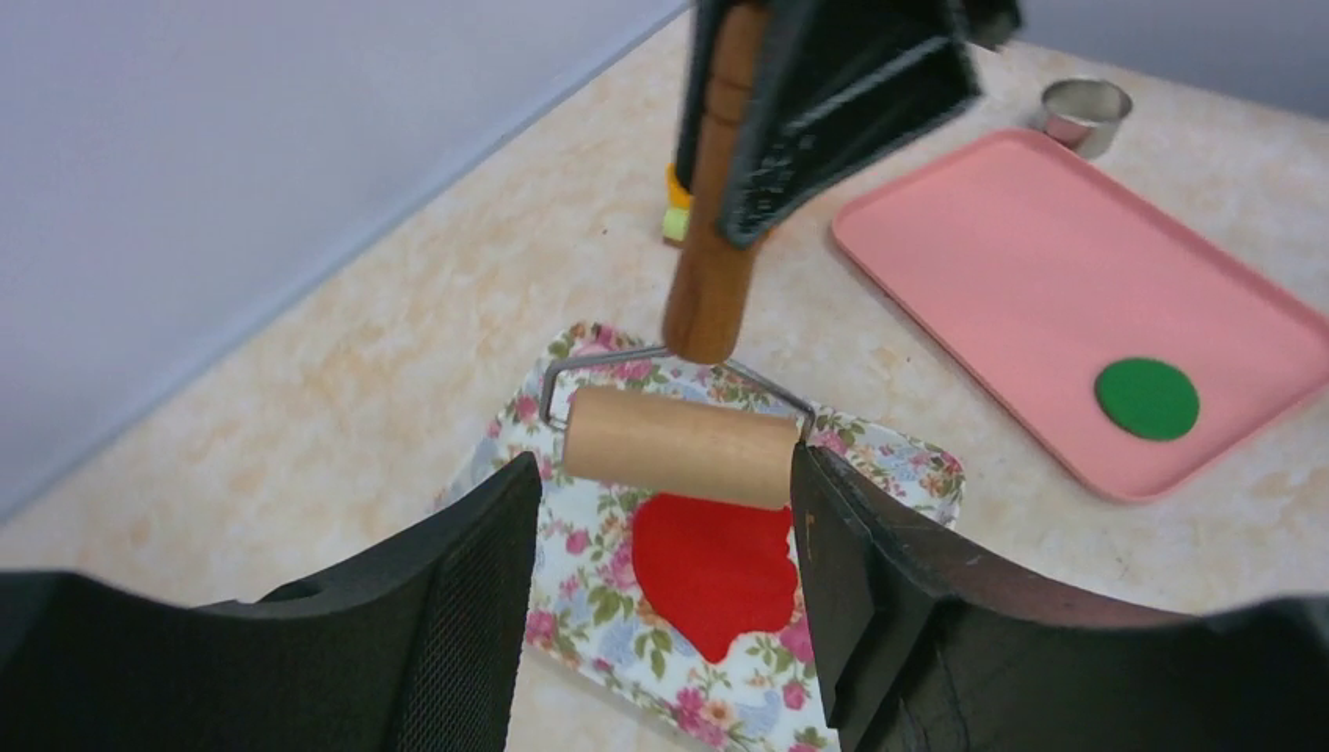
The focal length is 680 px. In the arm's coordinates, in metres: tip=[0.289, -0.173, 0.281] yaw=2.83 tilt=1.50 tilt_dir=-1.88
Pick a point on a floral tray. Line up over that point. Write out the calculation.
Floral tray: at (740, 704)
Where the gripper would land: (725, 703)
Offset right in the image ≈ 0.008 m
Offset up in the image ≈ -0.001 m
Image right, in the arm's axes = (cos(yaw), sin(yaw)) = (cos(2.83), sin(2.83)) = (-0.952, 0.307)
Image up, in the arm's axes = (-sin(yaw), cos(yaw)) = (-0.307, -0.952)
Move = offset right * image right + offset up * image up = 0.008 * (-0.952, 0.307) + (-0.001) * (-0.307, -0.952) = (-0.007, 0.003) m
New position = tip + move = (0.289, -0.173) + (-0.007, 0.003) = (0.282, -0.170) m
Length of the move = sqrt((-0.007)^2 + 0.003^2) = 0.008 m
Lined up to begin with (within 0.02 m)? 0.008 < 0.02, so yes
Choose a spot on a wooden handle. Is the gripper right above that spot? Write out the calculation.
Wooden handle: at (712, 278)
Where the gripper would land: (725, 703)
Offset right in the image ≈ 0.009 m
Offset up in the image ≈ 0.084 m
Image right, in the arm's axes = (cos(yaw), sin(yaw)) = (cos(2.83), sin(2.83)) = (-0.952, 0.307)
Image up, in the arm's axes = (-sin(yaw), cos(yaw)) = (-0.307, -0.952)
Move = offset right * image right + offset up * image up = 0.009 * (-0.952, 0.307) + 0.084 * (-0.307, -0.952) = (-0.034, -0.077) m
New position = tip + move = (0.289, -0.173) + (-0.034, -0.077) = (0.255, -0.250) m
Length of the move = sqrt((-0.034)^2 + (-0.077)^2) = 0.084 m
Lined up (within 0.02 m)? 0.084 >= 0.02, so no
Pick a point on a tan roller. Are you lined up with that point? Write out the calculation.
Tan roller: at (699, 450)
Where the gripper would land: (725, 703)
Offset right in the image ≈ -0.002 m
Offset up in the image ≈ 0.064 m
Image right, in the arm's axes = (cos(yaw), sin(yaw)) = (cos(2.83), sin(2.83)) = (-0.952, 0.307)
Image up, in the arm's axes = (-sin(yaw), cos(yaw)) = (-0.307, -0.952)
Move = offset right * image right + offset up * image up = -0.002 * (-0.952, 0.307) + 0.064 * (-0.307, -0.952) = (-0.018, -0.062) m
New position = tip + move = (0.289, -0.173) + (-0.018, -0.062) = (0.271, -0.235) m
Length of the move = sqrt((-0.018)^2 + (-0.062)^2) = 0.065 m
Lined up (within 0.02 m)? 0.065 >= 0.02, so no
